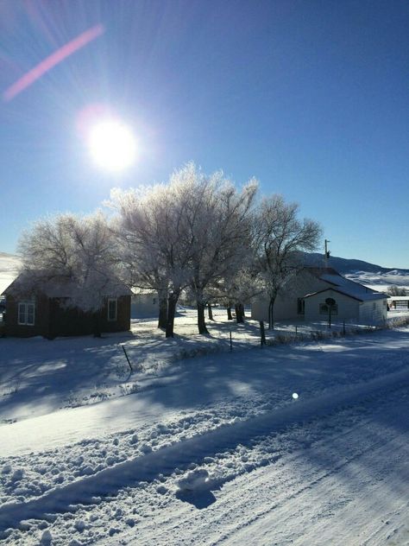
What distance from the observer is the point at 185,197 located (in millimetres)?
25891

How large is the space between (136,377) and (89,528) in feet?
26.9

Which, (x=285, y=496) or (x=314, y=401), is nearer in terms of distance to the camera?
(x=285, y=496)

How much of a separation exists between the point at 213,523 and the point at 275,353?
11.0 m

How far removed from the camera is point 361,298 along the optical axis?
122ft

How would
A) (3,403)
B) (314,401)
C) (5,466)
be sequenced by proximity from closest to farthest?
(5,466) < (314,401) < (3,403)

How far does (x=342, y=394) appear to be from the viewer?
325 inches

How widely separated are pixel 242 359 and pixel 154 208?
14.8m

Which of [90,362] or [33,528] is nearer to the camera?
[33,528]

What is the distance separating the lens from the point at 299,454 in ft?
17.5

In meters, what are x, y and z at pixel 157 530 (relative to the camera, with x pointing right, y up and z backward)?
(-0.41, -2.26, -3.75)

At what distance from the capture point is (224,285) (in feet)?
93.0

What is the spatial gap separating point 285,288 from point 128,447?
32268 millimetres

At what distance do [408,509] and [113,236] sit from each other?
24487 mm

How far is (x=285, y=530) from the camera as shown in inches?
147

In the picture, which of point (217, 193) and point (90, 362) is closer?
point (90, 362)

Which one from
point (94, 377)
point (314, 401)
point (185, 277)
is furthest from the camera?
point (185, 277)

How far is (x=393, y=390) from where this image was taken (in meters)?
8.66

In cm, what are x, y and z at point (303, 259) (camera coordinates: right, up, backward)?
(827, 112, -3581)

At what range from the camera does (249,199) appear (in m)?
29.6

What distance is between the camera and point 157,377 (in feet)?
37.5

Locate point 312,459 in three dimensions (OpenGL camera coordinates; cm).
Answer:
(132, -227, -523)

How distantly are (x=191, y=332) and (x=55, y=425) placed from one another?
2342 cm
